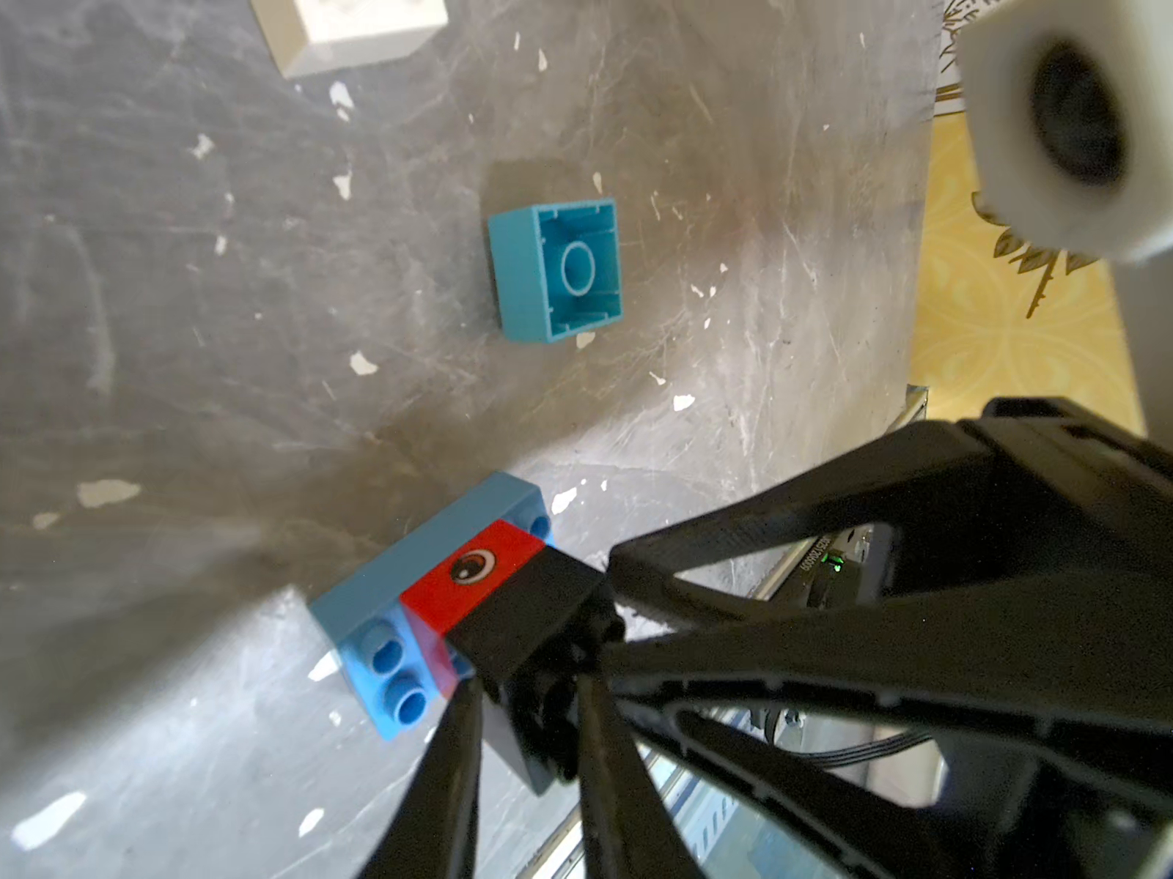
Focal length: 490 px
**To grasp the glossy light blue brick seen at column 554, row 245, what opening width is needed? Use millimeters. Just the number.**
35

